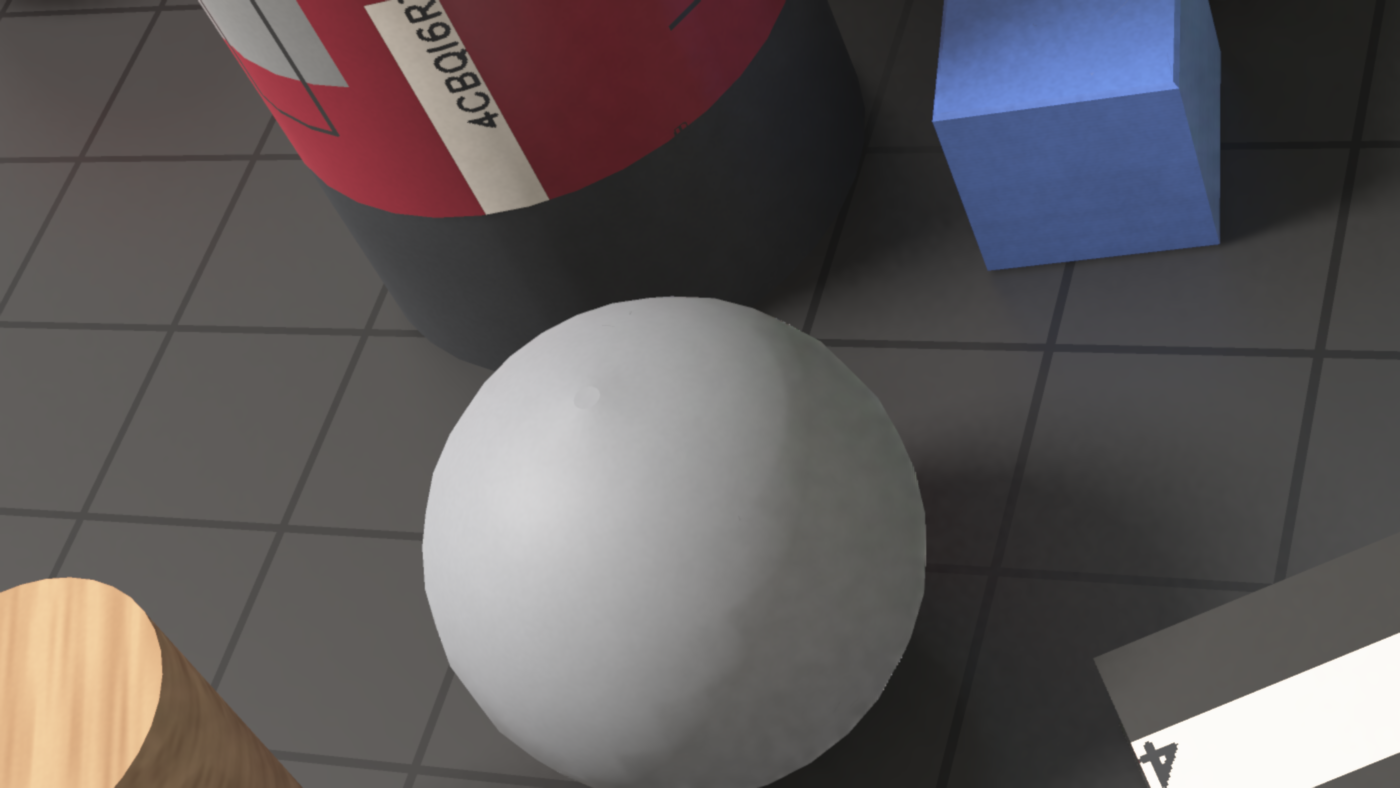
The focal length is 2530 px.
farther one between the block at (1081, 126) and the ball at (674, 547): The block
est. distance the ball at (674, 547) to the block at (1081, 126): 0.101 metres
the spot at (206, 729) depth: 0.311 metres
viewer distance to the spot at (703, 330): 0.320 metres
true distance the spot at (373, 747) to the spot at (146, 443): 0.084 metres
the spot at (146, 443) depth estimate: 0.431 metres
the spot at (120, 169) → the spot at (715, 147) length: 0.148 metres
